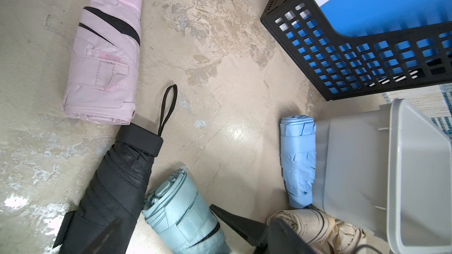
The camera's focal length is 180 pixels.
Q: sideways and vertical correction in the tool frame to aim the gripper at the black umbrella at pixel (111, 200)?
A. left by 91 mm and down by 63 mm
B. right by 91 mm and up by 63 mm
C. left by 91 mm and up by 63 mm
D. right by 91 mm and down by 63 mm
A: A. left by 91 mm and down by 63 mm
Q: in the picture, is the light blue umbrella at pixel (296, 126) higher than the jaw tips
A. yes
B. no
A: A. yes
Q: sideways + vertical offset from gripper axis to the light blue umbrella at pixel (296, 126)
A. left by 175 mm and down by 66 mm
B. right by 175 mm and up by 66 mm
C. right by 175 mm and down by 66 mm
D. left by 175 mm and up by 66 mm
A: C. right by 175 mm and down by 66 mm
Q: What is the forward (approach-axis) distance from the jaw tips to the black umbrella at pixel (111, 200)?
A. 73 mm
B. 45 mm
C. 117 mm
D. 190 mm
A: A. 73 mm
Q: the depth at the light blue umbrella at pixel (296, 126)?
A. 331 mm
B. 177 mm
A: A. 331 mm
